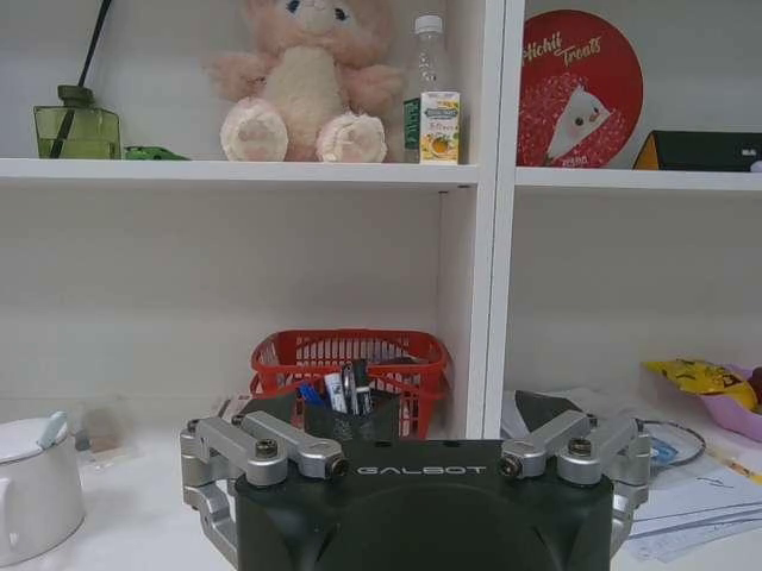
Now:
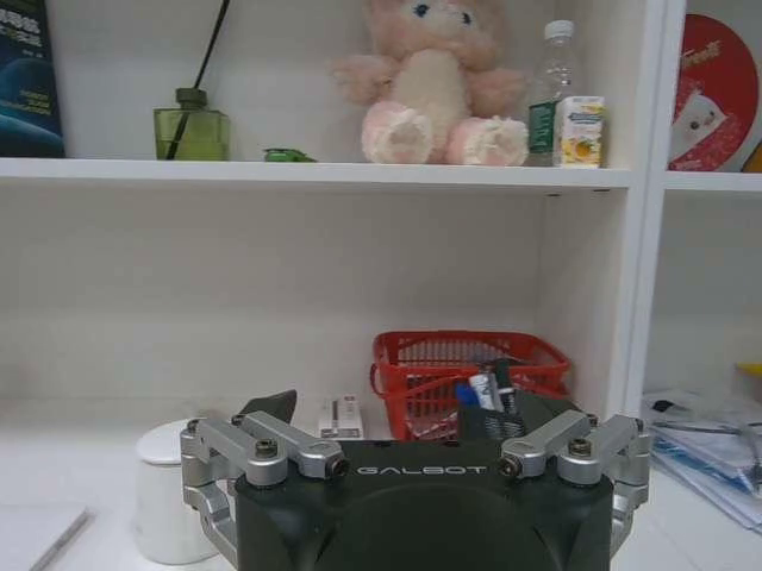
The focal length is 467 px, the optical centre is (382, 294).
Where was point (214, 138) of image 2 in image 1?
[102, 136]
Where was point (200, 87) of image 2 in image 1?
[85, 85]
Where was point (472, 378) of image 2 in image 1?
[328, 377]
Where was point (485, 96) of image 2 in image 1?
[362, 93]
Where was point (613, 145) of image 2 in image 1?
[471, 141]
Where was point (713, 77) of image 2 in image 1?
[596, 74]
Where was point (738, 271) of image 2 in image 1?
[641, 268]
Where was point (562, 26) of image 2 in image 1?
[430, 21]
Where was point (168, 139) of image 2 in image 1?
[51, 137]
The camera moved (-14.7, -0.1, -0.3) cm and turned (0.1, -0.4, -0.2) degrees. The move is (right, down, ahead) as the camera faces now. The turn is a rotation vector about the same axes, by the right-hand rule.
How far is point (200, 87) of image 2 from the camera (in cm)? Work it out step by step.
Match in image 1: (85, 85)
Lens distortion: small
Corrected for the turn = (85, 85) rotated by (-0.1, 0.4, 0.2) degrees = (91, 86)
Disparity in x = 91 - 200 = -109 px
Pixels from centre = 91 - 382 = -291 px
Depth = (focal length * move right - pixels from centre * move ahead) / disparity = (467 * (-14.7) - (-291) * (-0.3)) / (-109) = (-6864.9 - 87.3) / (-109) = -6952.2 / (-109) = 63.8 cm
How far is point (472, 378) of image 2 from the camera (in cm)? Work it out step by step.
Match in image 1: (328, 377)
Lens distortion: small
Corrected for the turn = (328, 377) rotated by (-0.1, 0.4, 0.2) degrees = (331, 378)
Disparity in x = 331 - 472 = -141 px
Pixels from centre = 331 - 382 = -51 px
Depth = (focal length * move right - pixels from centre * move ahead) / disparity = (467 * (-14.7) - (-51) * (-0.3)) / (-141) = (-6864.9 - 15.3) / (-141) = -6880.2 / (-141) = 48.8 cm
